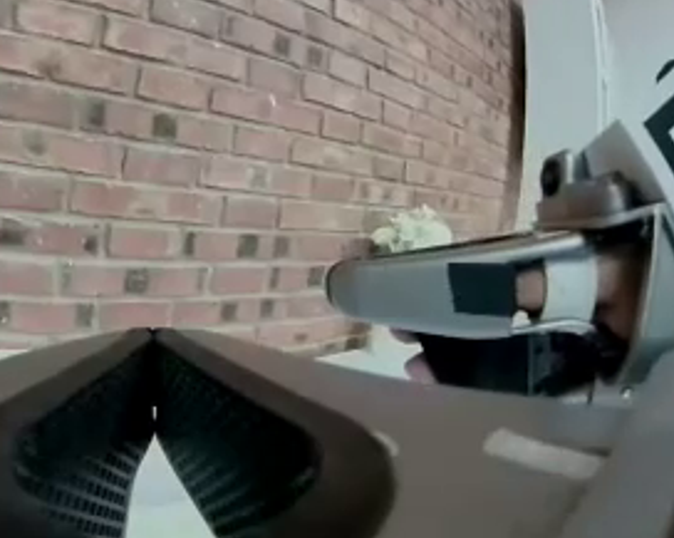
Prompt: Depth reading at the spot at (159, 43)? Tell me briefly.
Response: From where the picture was taken, the spot at (159, 43) is about 41.7 centimetres away.

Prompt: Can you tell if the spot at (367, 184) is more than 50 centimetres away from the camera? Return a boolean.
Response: true

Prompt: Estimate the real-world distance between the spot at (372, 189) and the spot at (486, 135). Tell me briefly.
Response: The spot at (486, 135) lies at a distance from the spot at (372, 189) of about 65.1 centimetres.

